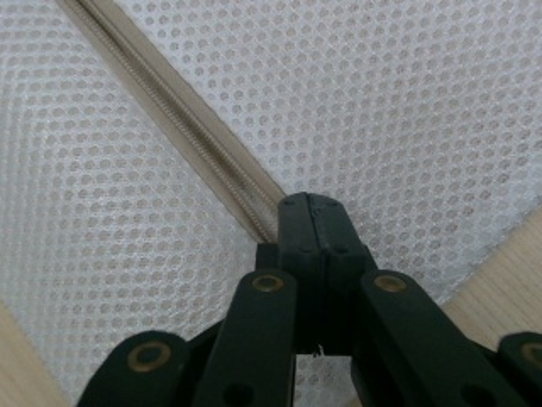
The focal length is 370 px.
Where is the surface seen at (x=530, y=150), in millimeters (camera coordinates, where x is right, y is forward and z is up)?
(76, 105, 16)

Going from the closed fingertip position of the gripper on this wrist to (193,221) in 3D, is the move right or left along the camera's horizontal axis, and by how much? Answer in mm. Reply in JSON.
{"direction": "left", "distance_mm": 30}

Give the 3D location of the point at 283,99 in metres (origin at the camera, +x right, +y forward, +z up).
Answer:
(0.004, 0.116, 0.033)

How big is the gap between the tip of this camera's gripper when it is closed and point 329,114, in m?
0.04

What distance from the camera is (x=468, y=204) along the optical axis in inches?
4.17

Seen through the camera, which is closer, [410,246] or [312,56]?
[410,246]

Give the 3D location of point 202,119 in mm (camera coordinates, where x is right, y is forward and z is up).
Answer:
(-22, 119, 27)

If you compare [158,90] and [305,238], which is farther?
[158,90]

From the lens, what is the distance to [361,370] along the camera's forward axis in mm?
71

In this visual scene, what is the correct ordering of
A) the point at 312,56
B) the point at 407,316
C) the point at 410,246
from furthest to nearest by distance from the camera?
the point at 312,56, the point at 410,246, the point at 407,316

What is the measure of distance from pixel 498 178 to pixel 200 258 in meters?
0.09

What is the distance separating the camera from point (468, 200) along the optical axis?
10.6cm

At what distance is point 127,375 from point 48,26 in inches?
4.95

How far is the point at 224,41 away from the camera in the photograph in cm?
11.8

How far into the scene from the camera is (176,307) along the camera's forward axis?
0.10 meters

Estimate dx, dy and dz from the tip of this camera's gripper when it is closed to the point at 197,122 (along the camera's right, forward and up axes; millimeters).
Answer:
(-34, 7, 32)

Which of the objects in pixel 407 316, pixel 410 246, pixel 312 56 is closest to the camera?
pixel 407 316

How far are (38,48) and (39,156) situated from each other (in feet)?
0.12

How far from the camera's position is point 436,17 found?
10.8 cm

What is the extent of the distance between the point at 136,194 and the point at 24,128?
47 millimetres

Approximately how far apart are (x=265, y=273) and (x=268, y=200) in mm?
28

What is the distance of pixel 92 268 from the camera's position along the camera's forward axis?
117 mm

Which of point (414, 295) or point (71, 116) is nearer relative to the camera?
point (414, 295)

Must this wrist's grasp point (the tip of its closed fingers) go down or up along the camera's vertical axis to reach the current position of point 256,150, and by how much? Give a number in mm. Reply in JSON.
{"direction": "up", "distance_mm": 23}

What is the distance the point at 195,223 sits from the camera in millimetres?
97

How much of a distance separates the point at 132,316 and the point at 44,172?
0.06m

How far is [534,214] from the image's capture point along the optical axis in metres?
0.10
